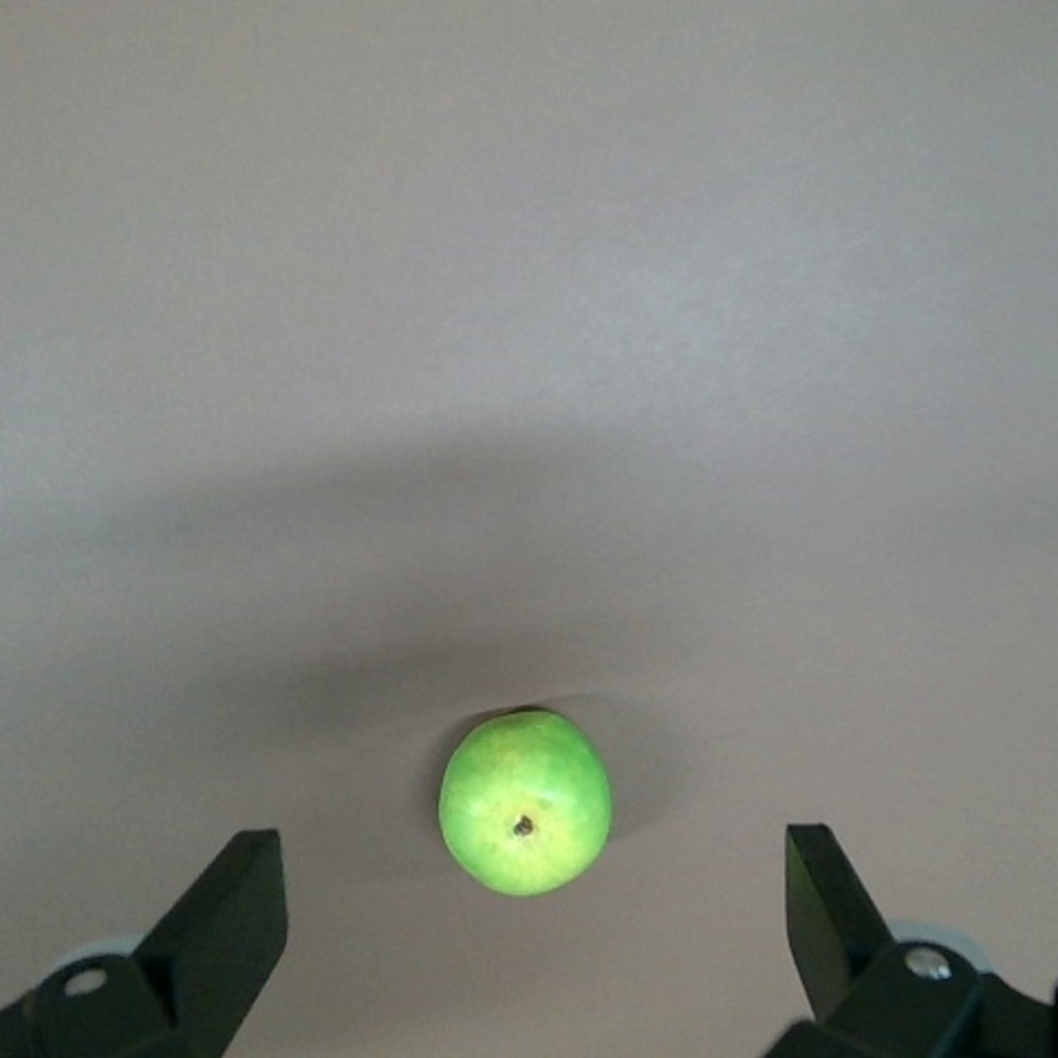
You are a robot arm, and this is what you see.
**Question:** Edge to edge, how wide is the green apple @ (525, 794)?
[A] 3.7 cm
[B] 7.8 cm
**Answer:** B

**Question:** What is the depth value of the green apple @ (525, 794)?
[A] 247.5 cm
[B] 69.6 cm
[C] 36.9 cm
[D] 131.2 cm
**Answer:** C

